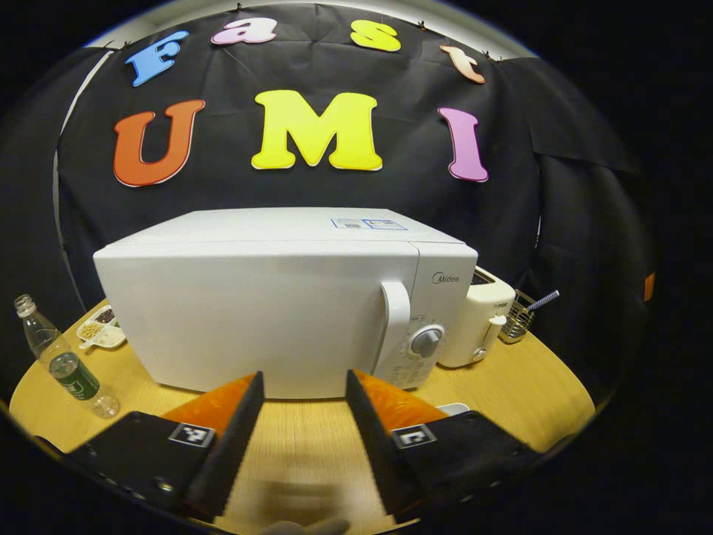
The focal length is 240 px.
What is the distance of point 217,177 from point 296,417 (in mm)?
589

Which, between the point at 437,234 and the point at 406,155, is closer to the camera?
the point at 437,234

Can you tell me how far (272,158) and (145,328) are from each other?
1.679ft

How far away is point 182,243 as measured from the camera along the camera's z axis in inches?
6.22

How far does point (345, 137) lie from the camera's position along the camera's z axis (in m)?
0.54

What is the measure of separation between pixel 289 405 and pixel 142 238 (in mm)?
288

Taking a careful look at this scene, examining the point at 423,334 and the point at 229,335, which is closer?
the point at 229,335

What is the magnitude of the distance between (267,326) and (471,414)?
18.1 cm

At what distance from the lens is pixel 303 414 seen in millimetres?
237

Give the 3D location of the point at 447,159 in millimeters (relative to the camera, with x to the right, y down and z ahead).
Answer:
(292, -364, 617)

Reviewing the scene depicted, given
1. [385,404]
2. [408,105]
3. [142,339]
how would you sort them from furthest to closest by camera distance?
[408,105]
[142,339]
[385,404]

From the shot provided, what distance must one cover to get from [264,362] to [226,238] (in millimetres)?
146

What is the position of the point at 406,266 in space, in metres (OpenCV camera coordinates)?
(0.042, -0.001, 0.197)

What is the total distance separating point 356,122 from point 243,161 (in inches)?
12.71

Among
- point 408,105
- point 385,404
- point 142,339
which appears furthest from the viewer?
point 408,105

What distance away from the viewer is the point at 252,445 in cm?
17.5

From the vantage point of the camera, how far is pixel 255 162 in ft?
1.62

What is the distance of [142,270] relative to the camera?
0.14 metres

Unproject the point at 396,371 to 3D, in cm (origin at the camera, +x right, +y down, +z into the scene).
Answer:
(5.4, 13.9, 25.7)

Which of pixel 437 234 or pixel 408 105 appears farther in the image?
pixel 408 105

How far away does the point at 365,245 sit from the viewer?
18.9 cm

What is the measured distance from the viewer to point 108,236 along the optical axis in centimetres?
37.7

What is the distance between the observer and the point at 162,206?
43.4 cm
